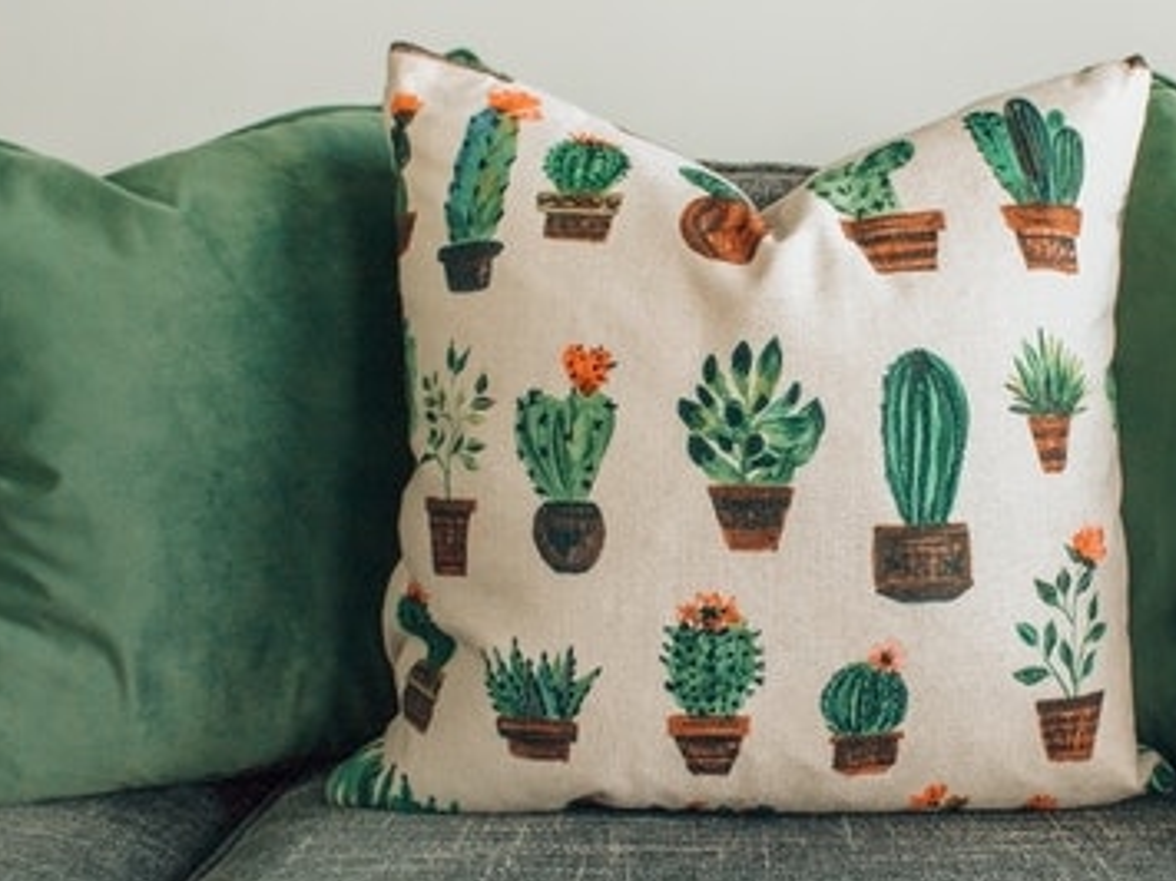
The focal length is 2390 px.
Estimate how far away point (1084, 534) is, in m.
1.416
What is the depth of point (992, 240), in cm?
140.7
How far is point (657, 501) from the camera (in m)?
1.384
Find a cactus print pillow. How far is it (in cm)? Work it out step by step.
Pixel: (760, 465)
Opposite edges: (402, 498), (1111, 438)
Apparent size = sqrt((1111 - 402)^2 + (498 - 438)^2) = 712 px
Real size: about 41.5 cm
Depth = focal length * real size / apparent size = 2390 * 41.5 / 712 = 139.3 cm
